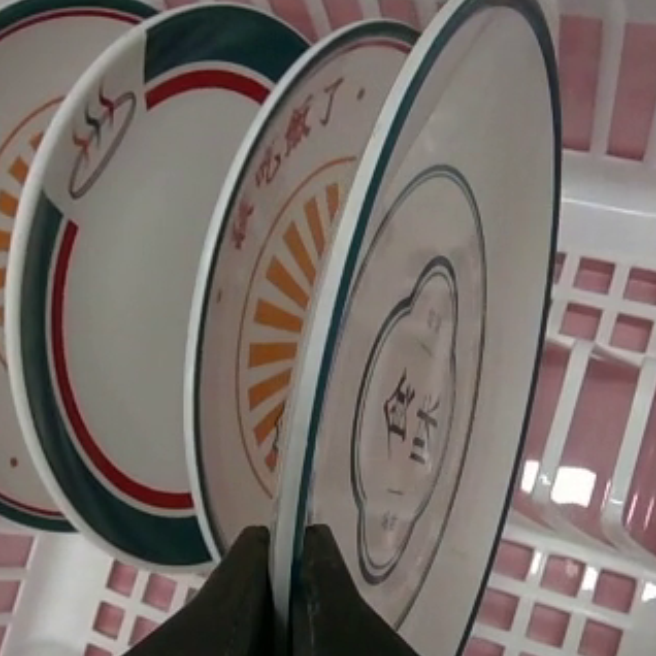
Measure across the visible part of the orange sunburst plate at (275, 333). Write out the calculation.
Actual size ~ 12.3 cm
Edges: (198, 507), (344, 30)
Size in the image = sqrt((344 - 198)**2 + (507 - 30)**2) = 499 px
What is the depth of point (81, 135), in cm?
20.4
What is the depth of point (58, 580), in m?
0.365
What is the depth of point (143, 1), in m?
0.285
